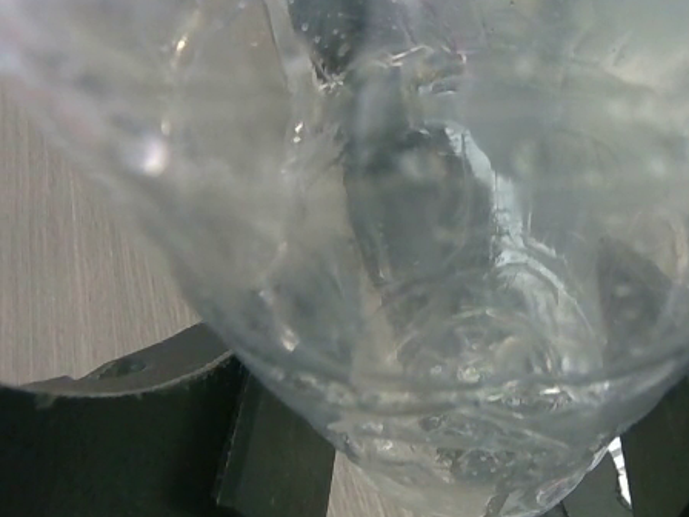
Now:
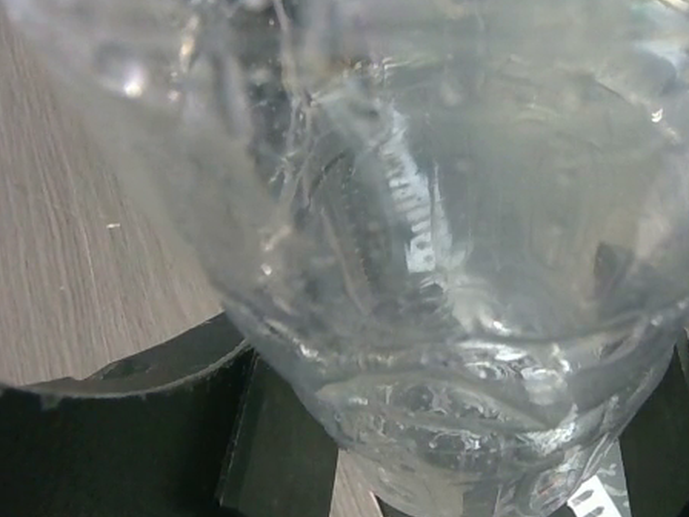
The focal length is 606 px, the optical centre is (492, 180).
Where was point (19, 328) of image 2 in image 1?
[143, 315]
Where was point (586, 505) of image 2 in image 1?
out of view
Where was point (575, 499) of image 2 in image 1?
out of view
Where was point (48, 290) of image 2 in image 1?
[167, 282]
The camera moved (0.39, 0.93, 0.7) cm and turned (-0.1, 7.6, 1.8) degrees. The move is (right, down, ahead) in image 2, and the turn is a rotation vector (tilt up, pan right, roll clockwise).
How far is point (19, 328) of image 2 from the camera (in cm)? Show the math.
Match in image 1: (143, 315)
Lens distortion: too large to triangulate
Depth by eye ≈ 38.2 cm
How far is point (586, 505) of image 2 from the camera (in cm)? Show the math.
Match in image 1: out of view, so can't triangulate
Depth by eye ≈ 37.2 cm
